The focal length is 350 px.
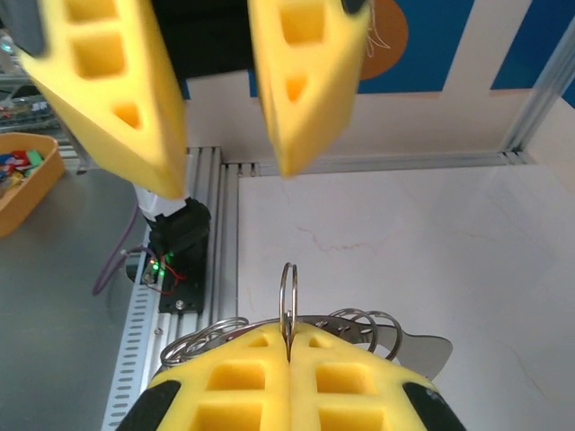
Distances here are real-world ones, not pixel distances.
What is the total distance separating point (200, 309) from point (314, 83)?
20.85 inches

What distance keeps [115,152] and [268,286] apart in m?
0.532

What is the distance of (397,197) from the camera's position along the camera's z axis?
0.728m

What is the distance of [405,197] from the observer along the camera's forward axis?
2.388 feet

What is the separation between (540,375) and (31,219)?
0.898m

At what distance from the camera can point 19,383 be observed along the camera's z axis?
0.483 metres

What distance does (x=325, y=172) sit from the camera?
0.789 m

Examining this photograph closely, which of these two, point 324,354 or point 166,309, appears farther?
point 166,309

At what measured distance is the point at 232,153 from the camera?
0.840m

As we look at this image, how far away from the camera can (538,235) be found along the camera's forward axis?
2.178 ft

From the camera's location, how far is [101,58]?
0.249 ft

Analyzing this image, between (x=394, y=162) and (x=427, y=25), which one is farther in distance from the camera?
(x=394, y=162)

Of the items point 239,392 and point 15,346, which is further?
point 15,346

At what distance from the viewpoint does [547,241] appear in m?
0.654

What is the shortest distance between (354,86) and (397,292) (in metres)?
0.551

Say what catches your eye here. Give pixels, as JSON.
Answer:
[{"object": "flat metal plate", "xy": [422, 346]}, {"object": "orange tray", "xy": [22, 175]}, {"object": "keyring", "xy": [287, 301]}]

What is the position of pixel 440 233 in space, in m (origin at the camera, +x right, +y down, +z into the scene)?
(0.293, 0.035, 0.665)

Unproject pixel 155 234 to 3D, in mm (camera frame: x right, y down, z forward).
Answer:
(-182, 27, 495)
